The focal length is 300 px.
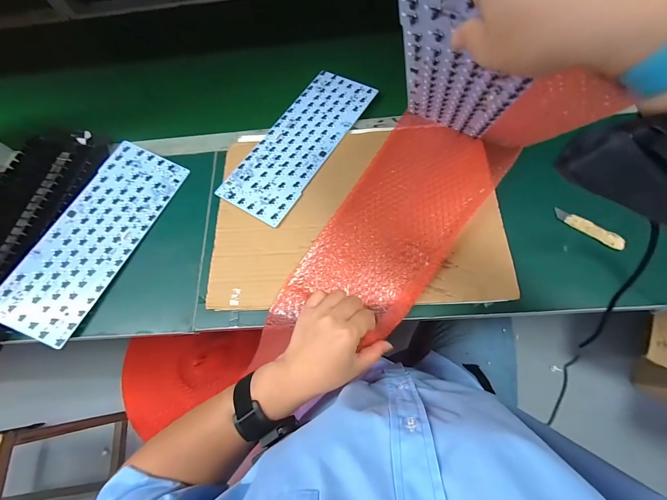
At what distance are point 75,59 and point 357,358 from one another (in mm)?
736

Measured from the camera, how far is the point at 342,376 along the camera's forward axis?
0.33 meters

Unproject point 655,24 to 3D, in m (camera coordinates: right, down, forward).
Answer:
(0.136, -0.095, 0.124)

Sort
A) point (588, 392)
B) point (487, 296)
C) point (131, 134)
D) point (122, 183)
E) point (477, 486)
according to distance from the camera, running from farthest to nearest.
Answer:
point (588, 392) > point (131, 134) > point (122, 183) > point (487, 296) > point (477, 486)

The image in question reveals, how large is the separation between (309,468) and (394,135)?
0.45 meters

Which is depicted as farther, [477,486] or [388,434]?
[388,434]

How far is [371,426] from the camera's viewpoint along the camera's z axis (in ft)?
0.78

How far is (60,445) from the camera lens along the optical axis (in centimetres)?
106.6

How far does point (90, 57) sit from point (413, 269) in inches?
28.62

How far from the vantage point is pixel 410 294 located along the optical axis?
0.38 meters

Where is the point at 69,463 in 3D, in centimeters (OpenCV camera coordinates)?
(-95.9, 77.6, 107.7)

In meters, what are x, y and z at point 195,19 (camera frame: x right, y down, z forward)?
(-0.326, -0.545, 0.699)

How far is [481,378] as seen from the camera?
1.472ft

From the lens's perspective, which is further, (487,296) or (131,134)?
(131,134)

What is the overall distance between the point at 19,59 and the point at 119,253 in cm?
37.4

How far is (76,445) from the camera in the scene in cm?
110.9

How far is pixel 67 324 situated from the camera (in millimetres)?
409

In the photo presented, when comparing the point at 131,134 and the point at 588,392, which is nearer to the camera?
the point at 131,134

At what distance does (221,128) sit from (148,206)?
446 mm

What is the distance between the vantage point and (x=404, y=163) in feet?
1.49

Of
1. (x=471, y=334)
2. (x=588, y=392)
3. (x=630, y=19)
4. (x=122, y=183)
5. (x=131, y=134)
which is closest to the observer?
(x=630, y=19)

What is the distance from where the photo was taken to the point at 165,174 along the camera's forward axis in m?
0.49

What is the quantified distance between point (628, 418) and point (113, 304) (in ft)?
4.50
